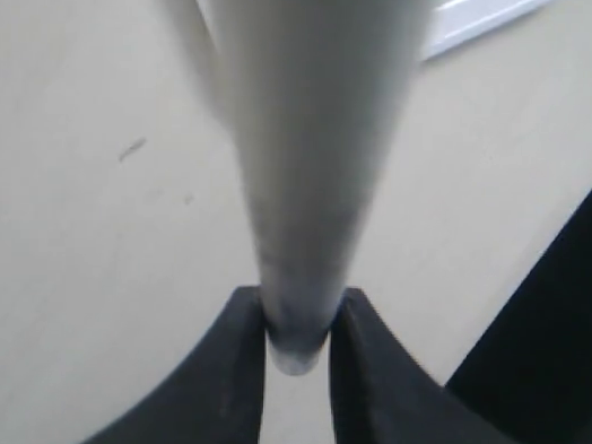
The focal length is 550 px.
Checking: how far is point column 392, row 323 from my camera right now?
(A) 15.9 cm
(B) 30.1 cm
(B)
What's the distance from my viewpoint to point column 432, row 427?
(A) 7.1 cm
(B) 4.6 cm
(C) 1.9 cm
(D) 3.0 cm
(A)
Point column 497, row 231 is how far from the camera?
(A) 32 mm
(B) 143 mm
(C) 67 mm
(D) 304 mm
(D)
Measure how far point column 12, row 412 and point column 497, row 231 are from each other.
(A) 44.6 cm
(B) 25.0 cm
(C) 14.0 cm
(B)
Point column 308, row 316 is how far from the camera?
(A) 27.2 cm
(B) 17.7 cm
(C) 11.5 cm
(C)
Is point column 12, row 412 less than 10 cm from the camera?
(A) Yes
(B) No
(B)
